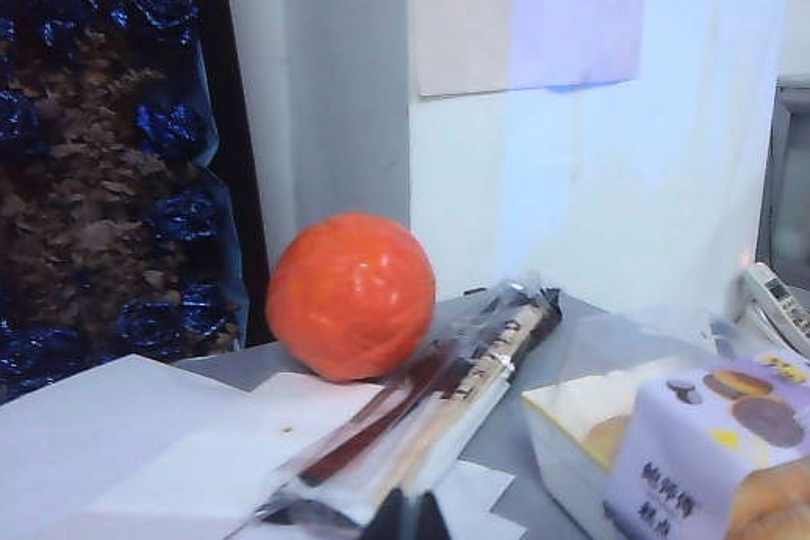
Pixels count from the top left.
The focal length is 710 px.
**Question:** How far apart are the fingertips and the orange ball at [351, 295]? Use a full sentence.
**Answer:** The orange ball at [351, 295] lies roughly 21.2 cm from the fingertips.

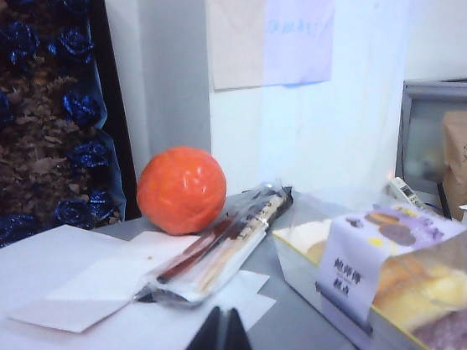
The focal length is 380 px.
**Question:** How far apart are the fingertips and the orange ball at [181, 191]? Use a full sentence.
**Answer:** The orange ball at [181, 191] lies roughly 21.9 cm from the fingertips.

